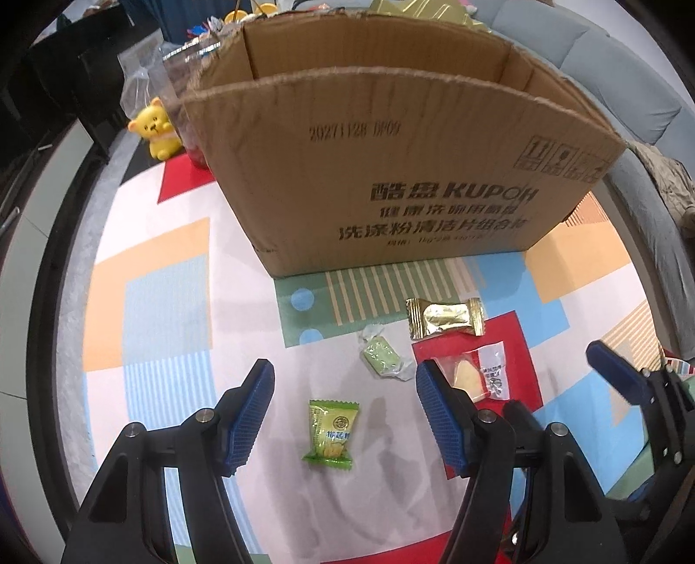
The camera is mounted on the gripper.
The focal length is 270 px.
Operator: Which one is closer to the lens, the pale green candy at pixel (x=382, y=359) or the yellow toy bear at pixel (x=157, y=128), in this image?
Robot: The pale green candy
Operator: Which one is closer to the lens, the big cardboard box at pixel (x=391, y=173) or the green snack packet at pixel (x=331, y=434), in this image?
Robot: The big cardboard box
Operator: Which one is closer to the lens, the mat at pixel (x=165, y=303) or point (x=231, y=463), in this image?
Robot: Point (x=231, y=463)
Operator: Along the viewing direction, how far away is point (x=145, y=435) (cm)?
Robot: Approx. 6.2cm
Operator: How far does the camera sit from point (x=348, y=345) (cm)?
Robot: Approx. 18.2cm
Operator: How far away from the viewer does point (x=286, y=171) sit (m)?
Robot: Approx. 0.098m
